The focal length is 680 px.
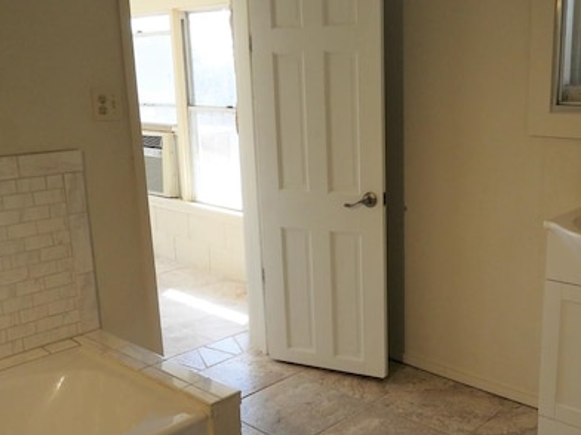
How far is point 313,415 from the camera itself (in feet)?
9.61

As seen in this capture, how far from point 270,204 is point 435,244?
82 cm

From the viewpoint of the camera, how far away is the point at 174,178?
5384 millimetres

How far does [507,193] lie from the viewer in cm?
282

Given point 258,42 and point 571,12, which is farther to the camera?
point 258,42

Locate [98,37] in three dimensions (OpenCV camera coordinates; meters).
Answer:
(-0.72, -0.68, 2.68)

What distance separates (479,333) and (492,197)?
0.66 meters

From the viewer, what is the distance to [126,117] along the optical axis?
2.80 m

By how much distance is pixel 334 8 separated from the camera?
297cm

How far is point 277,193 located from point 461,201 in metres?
0.88

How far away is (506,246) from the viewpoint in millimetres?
2877

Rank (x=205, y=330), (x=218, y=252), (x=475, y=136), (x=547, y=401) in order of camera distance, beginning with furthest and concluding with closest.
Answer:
(x=218, y=252)
(x=205, y=330)
(x=475, y=136)
(x=547, y=401)

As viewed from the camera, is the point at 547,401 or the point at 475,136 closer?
the point at 547,401

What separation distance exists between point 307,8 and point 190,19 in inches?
87.6

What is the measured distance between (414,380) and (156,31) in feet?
11.4

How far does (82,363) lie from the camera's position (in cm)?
256

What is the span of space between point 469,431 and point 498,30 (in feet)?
5.46

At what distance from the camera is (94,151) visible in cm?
273

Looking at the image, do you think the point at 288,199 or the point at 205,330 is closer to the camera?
the point at 288,199

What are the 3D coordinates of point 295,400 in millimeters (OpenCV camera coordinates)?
(25, 835, 3072)

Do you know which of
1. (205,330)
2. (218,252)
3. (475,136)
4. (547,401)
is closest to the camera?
(547,401)

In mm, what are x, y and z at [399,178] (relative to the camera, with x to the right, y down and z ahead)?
(527, -190, 3238)

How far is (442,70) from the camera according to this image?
2950 mm
